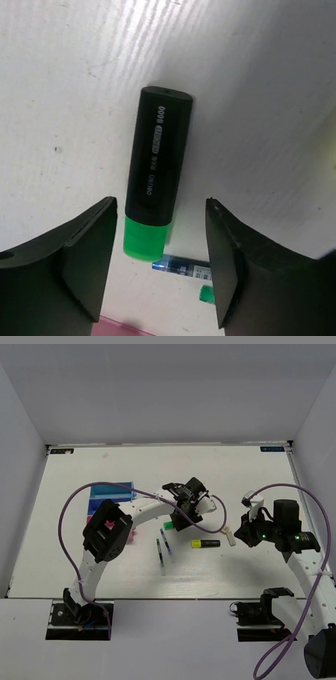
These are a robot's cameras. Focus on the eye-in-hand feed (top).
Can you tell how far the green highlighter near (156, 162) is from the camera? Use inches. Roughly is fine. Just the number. 6
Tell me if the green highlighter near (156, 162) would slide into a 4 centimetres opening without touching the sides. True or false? True.
